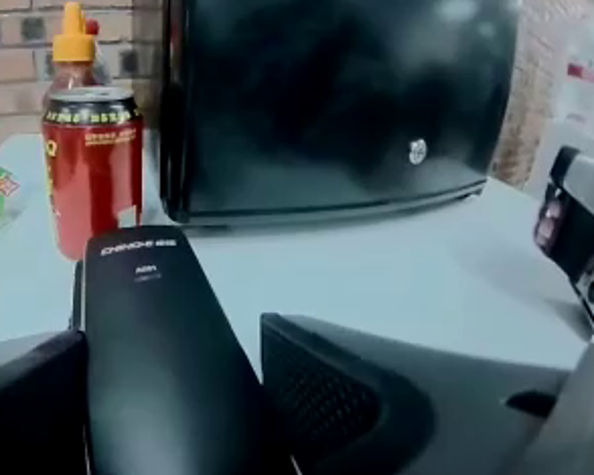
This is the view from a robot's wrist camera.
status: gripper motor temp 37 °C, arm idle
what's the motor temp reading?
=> The gripper motor is at 37 °C.
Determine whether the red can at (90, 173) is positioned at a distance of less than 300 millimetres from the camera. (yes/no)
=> yes
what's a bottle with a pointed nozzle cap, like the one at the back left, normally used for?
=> squeezing out sauce or similar liquid
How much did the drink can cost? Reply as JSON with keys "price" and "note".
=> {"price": null, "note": "can't tell the price from the photo"}
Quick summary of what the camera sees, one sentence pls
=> A gripper is around a long black object with white lettering on a pale table, with a drink can, a bottle with a pointed cap and a large glossy black item behind it, and a brick wall in the background.
